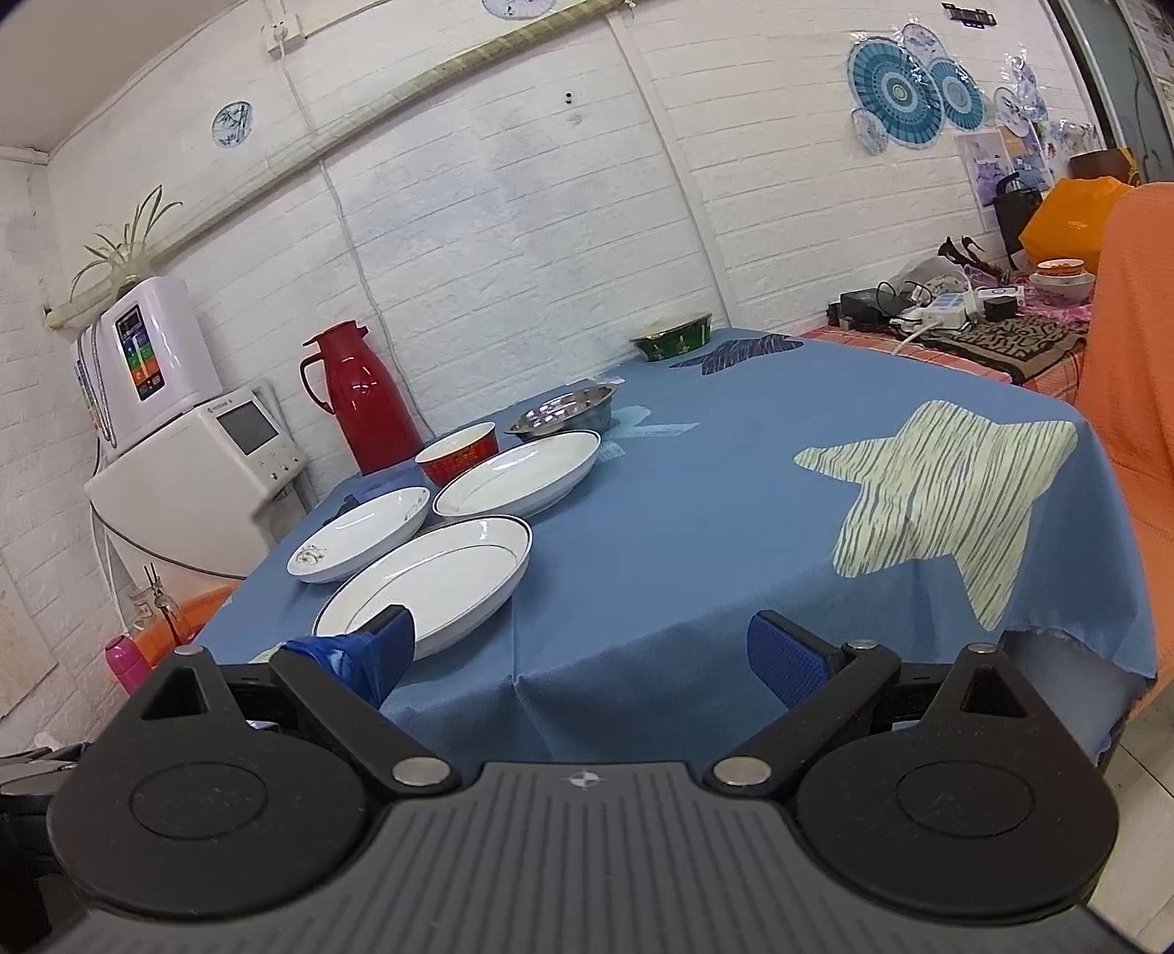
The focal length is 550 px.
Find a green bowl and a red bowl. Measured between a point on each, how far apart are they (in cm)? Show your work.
Green bowl: at (679, 336), depth: about 95.1 cm
Red bowl: at (458, 452), depth: about 61.2 cm
Offset in the image plane: about 38.3 cm
Depth offset = 95.1 - 61.2 = 33.9 cm
Distance = sqrt(offset in the image plane^2 + depth offset^2) = sqrt(38.3^2 + 33.9^2) = 51.1 cm
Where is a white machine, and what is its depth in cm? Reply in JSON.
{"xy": [205, 494], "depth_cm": 85.3}
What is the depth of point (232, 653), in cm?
43.7
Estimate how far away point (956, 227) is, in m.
1.08
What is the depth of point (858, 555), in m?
0.27
